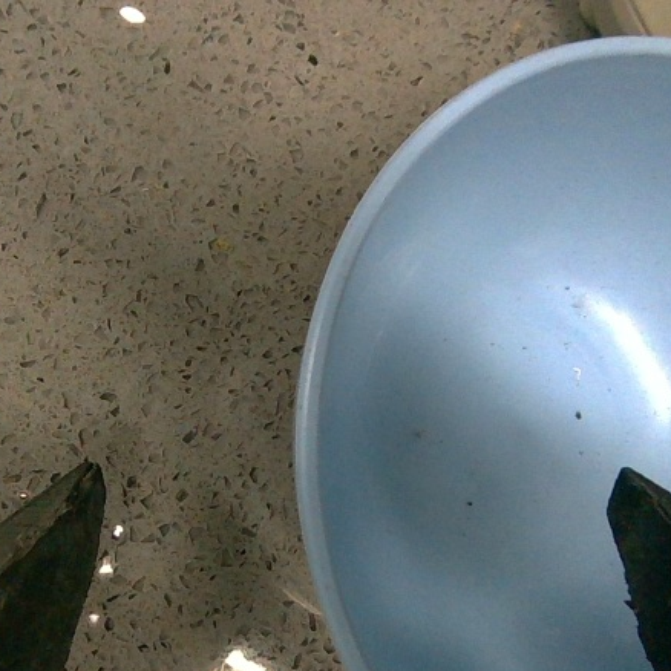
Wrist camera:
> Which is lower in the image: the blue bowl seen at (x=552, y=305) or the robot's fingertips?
the robot's fingertips
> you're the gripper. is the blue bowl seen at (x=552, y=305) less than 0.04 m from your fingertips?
no
